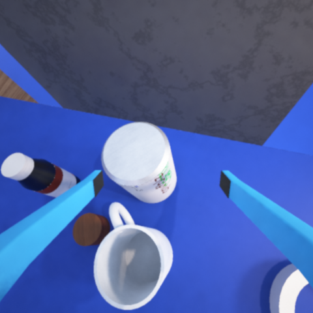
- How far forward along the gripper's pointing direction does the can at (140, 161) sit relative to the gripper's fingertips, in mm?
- Looks like 14 mm.
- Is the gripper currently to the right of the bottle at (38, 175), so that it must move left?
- Yes.
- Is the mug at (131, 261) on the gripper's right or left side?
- For the mug at (131, 261), it's left.
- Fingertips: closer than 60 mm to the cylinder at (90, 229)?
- No.
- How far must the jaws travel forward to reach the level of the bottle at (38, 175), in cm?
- 4.8 cm along the approach axis.
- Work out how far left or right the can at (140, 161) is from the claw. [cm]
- Should be 2.1 cm left.
